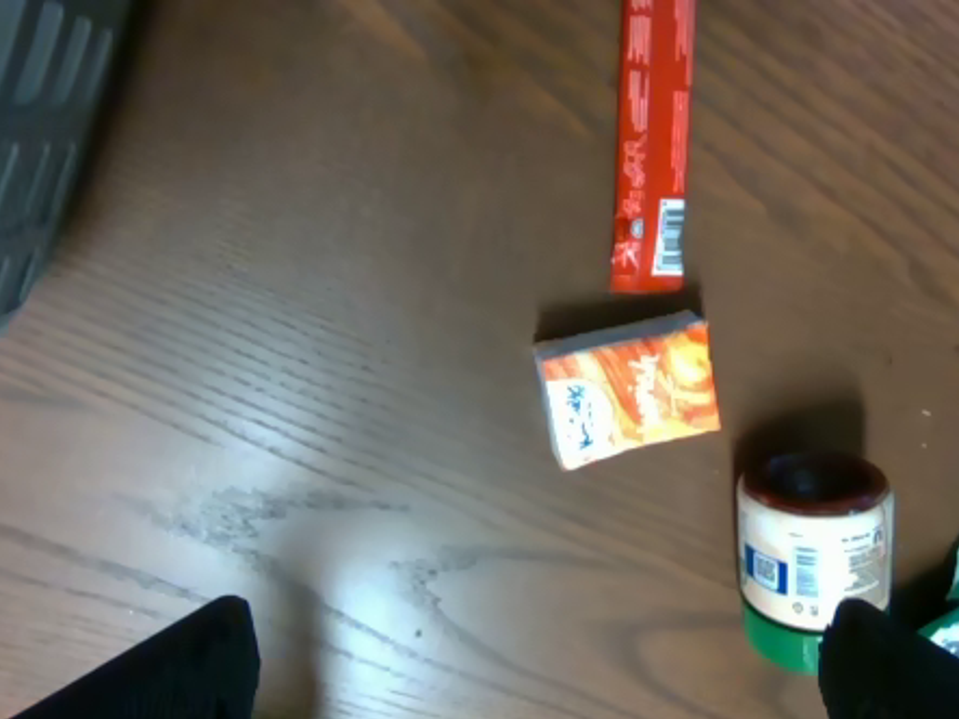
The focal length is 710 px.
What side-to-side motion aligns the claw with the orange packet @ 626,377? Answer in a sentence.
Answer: Relative to the jaws, the side-to-side position of the orange packet @ 626,377 is 3.9 centimetres to the right.
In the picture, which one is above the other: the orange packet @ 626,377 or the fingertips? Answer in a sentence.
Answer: The orange packet @ 626,377 appears above the fingertips in the picture.
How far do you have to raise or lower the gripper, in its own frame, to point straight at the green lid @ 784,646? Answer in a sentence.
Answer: The gripper's vertical error to the green lid @ 784,646, expressed in its own frame, is 17.4 centimetres down.
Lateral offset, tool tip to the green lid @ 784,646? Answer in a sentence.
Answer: Seen from the wrist camera, the green lid @ 784,646 is offset from the fingertips by 11.5 centimetres to the right.
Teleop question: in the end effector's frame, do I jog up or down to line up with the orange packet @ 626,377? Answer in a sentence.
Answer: To aim directly at the orange packet @ 626,377, the end effector must shift, in its own frame, down.
